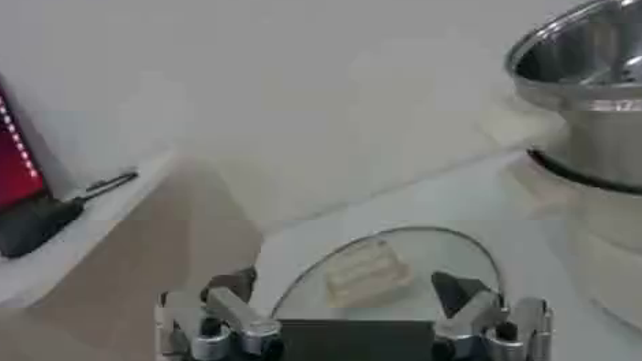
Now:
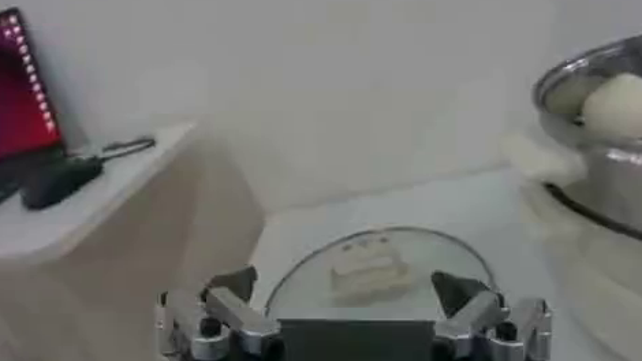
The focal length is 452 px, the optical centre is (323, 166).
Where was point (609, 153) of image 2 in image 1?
[593, 107]
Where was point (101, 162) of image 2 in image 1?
[83, 202]
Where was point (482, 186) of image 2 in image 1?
[479, 175]
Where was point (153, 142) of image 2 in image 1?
[135, 175]
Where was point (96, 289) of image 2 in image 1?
[102, 336]
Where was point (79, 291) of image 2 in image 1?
[86, 341]
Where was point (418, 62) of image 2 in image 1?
[394, 57]
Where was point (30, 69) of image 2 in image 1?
[7, 119]
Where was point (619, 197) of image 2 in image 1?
[608, 152]
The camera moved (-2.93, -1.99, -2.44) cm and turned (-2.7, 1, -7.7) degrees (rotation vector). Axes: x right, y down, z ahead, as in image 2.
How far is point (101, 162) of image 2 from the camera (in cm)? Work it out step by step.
Match in image 1: (83, 202)
Lens distortion: small
With the camera's turn undone = (83, 202) rotated by (2.7, -1, 7.7) degrees = (72, 148)
Parallax in x = 72 − 101 = -29 px
Pixels from centre = 72 − 323 = -251 px
Depth = (focal length × move right − pixels from centre × move ahead) / parallax = (452 × (-2.93) − (-251) × (-2.44)) / (-29) = (-1324.36 − 612.44) / (-29) = -1936.8 / (-29) = 66.8 cm
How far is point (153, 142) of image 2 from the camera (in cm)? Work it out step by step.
Match in image 1: (135, 175)
Lens distortion: small
With the camera's turn undone = (135, 175) rotated by (2.7, -1, 7.7) degrees = (127, 128)
Parallax in x = 127 − 153 = -26 px
Pixels from centre = 127 − 323 = -196 px
Depth = (focal length × move right − pixels from centre × move ahead) / parallax = (452 × (-2.93) − (-196) × (-2.44)) / (-26) = (-1324.36 − 478.24) / (-26) = -1802.6 / (-26) = 69.3 cm
